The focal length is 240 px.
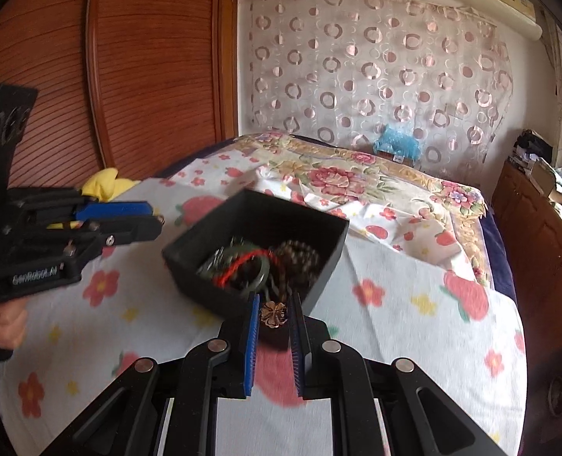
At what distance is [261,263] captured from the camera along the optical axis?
213 millimetres

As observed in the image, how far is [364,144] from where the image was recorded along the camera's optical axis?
186.9 cm

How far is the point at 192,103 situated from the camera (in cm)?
102.7

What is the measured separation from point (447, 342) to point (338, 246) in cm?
15.3

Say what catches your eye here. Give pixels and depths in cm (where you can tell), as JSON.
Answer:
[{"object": "box", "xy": [213, 296], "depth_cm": 17.7}, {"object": "green bangle", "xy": [254, 284]}, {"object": "red cord bracelet", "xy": [242, 265]}]

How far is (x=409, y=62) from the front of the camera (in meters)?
1.293

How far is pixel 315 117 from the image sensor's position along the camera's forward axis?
6.264 feet

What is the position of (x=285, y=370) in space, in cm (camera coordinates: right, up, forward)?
(0.4, -11.2, 16.4)

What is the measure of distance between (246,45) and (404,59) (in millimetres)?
1376

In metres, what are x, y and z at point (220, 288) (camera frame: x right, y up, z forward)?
(-0.042, -0.042, 0.161)

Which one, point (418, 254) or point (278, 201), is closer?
point (278, 201)

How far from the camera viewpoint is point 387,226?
775mm

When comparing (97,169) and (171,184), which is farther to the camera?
(97,169)

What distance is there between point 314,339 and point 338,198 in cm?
86.4

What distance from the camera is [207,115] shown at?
1158 millimetres

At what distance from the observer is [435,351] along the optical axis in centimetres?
16.8

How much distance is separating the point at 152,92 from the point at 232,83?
138.1cm

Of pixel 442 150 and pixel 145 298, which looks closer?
pixel 145 298
